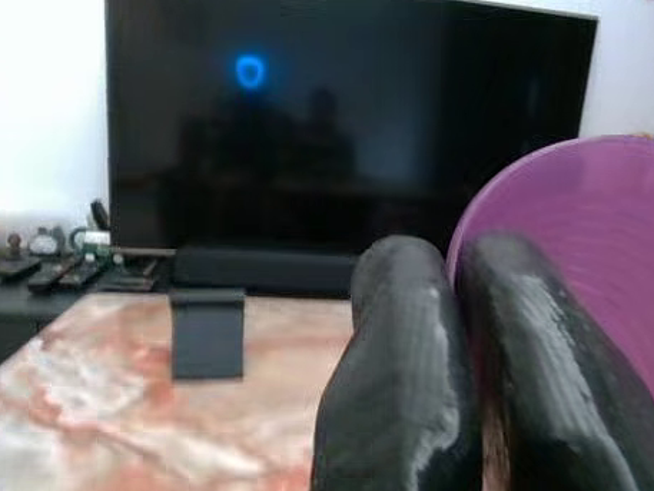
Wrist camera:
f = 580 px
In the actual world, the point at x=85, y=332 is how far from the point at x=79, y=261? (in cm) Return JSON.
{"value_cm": 43.4}

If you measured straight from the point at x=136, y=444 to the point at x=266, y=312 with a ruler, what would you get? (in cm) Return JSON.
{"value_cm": 37.8}

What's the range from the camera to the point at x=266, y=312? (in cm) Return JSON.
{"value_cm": 78.3}

